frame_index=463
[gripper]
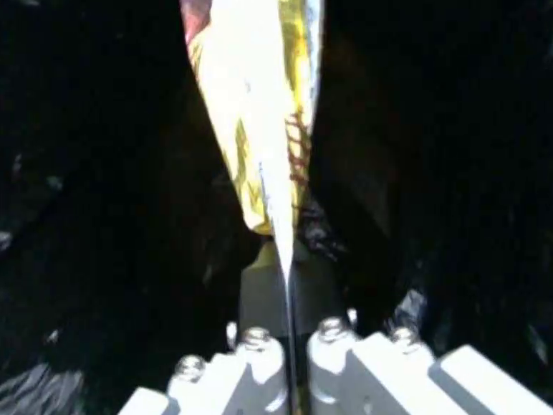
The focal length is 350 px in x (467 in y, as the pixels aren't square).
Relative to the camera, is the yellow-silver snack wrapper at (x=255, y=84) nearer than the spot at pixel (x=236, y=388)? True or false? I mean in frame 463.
false
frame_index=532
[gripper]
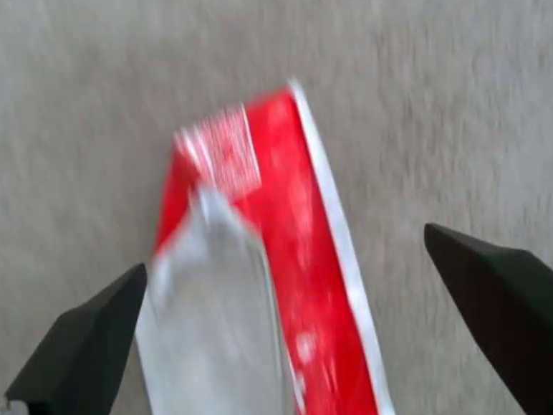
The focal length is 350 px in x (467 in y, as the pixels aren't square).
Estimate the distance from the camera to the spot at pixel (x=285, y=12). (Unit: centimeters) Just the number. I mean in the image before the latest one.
11.7
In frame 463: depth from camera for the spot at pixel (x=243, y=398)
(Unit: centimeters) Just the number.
7.4
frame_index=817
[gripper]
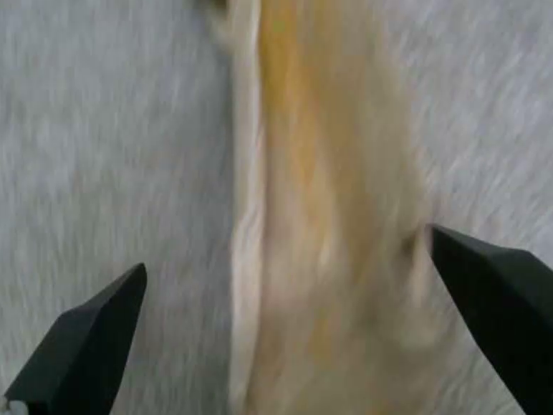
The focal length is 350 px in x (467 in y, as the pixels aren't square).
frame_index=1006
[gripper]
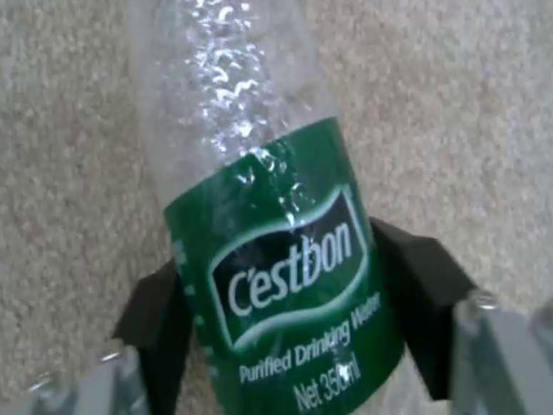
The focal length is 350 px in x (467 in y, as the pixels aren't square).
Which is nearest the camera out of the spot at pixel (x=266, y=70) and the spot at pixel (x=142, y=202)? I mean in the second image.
spot at pixel (x=142, y=202)
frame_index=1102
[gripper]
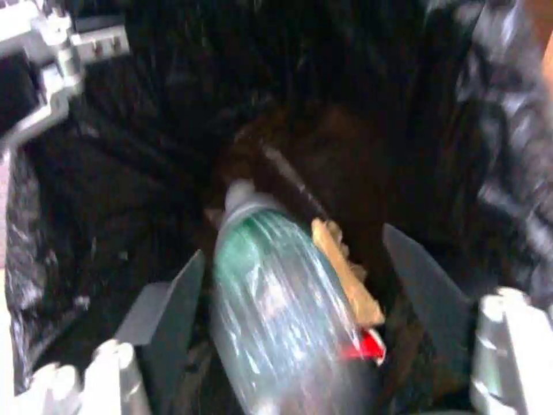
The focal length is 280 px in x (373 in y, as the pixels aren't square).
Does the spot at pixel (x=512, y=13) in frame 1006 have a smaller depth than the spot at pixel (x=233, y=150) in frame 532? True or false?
false
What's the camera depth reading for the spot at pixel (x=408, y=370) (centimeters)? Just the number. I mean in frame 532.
16.6
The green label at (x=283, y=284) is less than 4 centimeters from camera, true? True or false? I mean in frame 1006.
false
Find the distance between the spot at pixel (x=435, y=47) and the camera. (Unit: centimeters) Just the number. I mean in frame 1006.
16.7
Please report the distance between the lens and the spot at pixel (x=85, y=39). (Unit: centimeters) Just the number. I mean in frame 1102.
17.9
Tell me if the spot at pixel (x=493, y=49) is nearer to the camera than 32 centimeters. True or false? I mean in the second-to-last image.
true
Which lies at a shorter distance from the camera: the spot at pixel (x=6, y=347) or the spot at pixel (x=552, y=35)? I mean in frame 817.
spot at pixel (x=6, y=347)
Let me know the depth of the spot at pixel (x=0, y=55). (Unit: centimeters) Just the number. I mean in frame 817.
13.7
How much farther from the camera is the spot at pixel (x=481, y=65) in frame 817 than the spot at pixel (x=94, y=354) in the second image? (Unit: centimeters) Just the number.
7.4
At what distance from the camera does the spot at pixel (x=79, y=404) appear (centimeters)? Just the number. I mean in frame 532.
8.3
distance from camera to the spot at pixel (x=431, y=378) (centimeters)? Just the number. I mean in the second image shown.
17.0
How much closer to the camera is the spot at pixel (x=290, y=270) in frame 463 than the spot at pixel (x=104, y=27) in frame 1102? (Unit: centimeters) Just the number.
8.0
